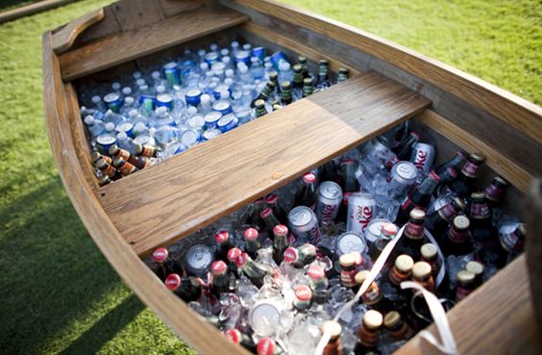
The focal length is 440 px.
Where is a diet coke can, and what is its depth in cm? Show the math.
Location: (360, 212)
Edges: (355, 231), (366, 193)
Size in pixels = √((366 − 355)² + (231 − 193)²) = 40 px
Real size ≈ 8.8 cm
Depth = focal length × real size / size in pixels = 440 × 8.8 / 40 = 96.8 cm
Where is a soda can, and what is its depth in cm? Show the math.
Location: (328, 202)
Edges: (325, 225), (332, 181)
Size in pixels = √((332 − 325)² + (225 − 181)²) = 45 px
Real size ≈ 10.2 cm
Depth = focal length × real size / size in pixels = 440 × 10.2 / 45 = 99.7 cm
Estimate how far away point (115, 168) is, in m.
1.13
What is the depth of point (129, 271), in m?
0.74
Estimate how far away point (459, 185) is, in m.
0.98
